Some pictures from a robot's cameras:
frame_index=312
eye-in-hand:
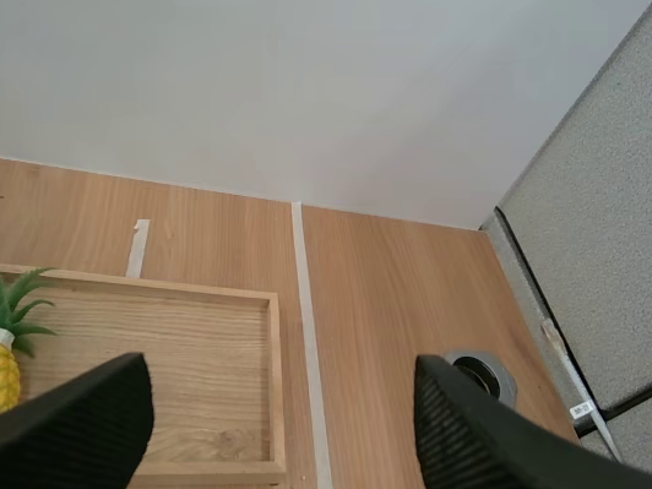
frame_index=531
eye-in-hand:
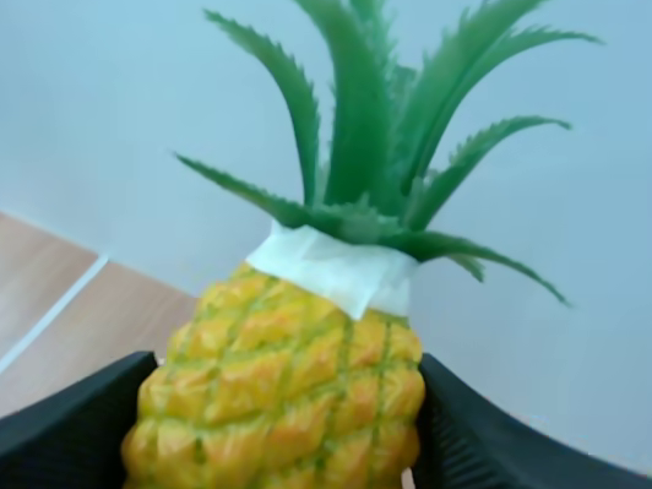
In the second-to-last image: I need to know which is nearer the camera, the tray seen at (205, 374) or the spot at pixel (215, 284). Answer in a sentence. It's the tray seen at (205, 374).
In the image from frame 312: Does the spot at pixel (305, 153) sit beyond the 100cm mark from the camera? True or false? False.
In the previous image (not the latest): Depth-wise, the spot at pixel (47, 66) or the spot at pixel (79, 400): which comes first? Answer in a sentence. It's the spot at pixel (79, 400).
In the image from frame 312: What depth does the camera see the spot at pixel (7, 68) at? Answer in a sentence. I'd say 41.3cm.
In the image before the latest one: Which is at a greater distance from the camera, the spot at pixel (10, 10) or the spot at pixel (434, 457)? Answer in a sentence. I'd go with the spot at pixel (10, 10).
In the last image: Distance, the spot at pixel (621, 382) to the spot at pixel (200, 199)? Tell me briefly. Approximately 33.4cm.
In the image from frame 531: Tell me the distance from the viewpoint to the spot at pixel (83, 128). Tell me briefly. Looks like 37.8cm.
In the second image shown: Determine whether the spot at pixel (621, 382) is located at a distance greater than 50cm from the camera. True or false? False.
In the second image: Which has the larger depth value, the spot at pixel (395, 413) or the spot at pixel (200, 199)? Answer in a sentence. I think the spot at pixel (200, 199).
